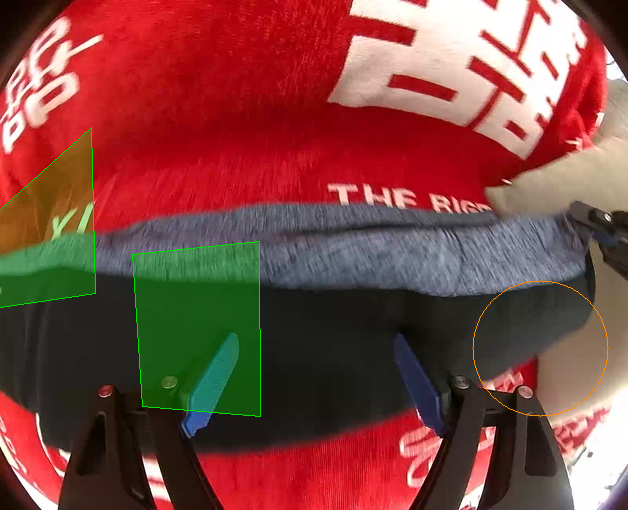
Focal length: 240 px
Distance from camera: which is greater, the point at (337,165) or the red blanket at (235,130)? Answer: The point at (337,165)
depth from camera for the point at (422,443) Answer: 14.9 cm
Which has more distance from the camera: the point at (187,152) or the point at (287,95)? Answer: The point at (187,152)
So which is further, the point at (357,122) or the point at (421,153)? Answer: The point at (421,153)
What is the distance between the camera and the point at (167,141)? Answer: 16.7 cm
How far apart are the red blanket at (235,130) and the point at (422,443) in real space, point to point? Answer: 31.7 cm
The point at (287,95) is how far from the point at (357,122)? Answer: 7.4 cm
